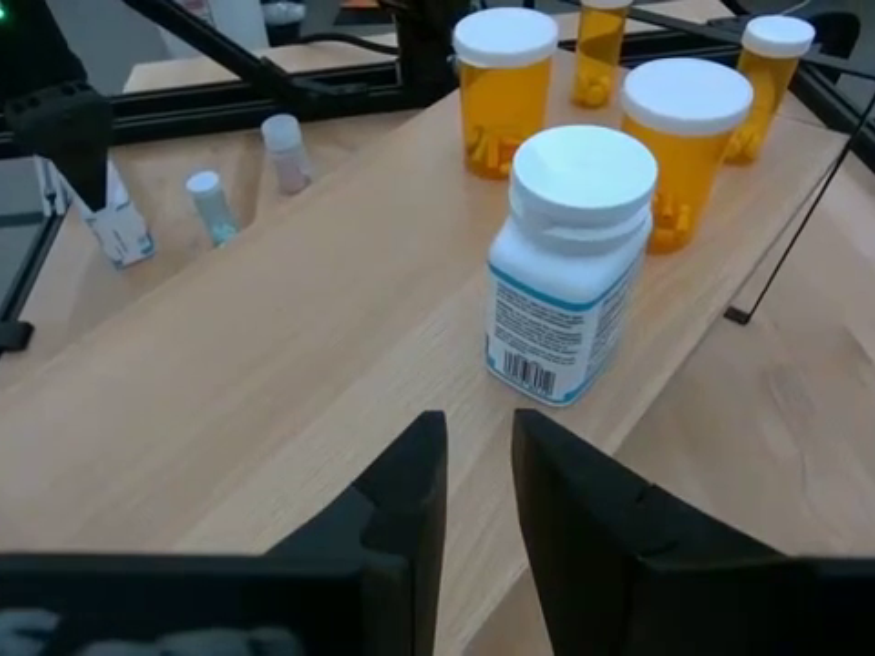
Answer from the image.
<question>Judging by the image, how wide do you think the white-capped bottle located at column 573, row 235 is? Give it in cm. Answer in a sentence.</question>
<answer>The estimated width of the white-capped bottle located at column 573, row 235 is 4.2 centimeters.</answer>
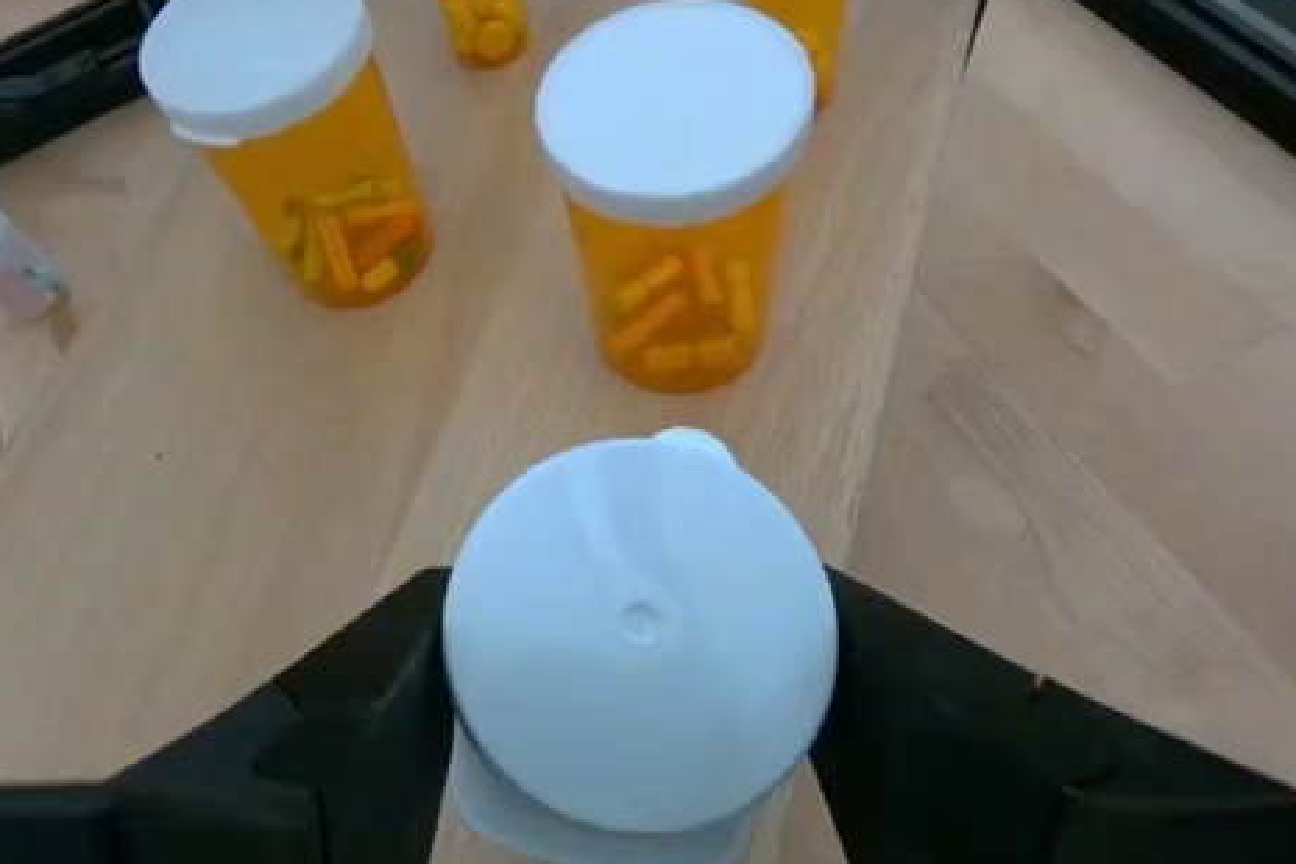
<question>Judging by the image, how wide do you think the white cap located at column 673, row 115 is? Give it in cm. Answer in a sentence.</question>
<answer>The estimated width of the white cap located at column 673, row 115 is 4.3 centimeters.</answer>
